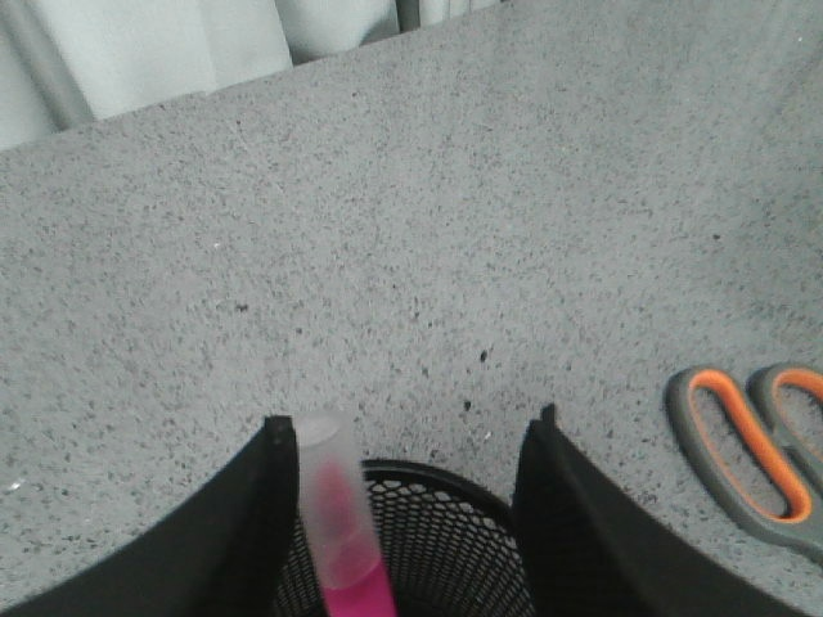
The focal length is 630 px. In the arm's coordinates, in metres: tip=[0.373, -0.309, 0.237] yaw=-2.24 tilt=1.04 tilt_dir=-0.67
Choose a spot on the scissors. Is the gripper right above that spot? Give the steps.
Scissors: at (785, 453)
Going straight down, the gripper lands at: (401, 546)
Error right in the picture ≈ 0.152 m
Error up in the picture ≈ 0.061 m
Picture right, in the arm's axes = (cos(yaw), sin(yaw)) = (cos(-2.24), sin(-2.24)) = (-0.620, -0.784)
Picture up, in the arm's axes = (-sin(yaw), cos(yaw)) = (0.784, -0.620)
Move = error right × picture right + error up × picture up = 0.152 × (-0.620, -0.784) + 0.061 × (0.784, -0.620) = (-0.046, -0.157) m
Goal = tip + move = (0.373, -0.309) + (-0.046, -0.157) = (0.327, -0.466) m
Distance to move = √((-0.046)² + (-0.157)²) = 0.164 m
Lined up (within 0.02 m)? 0.164 ≥ 0.02, so no
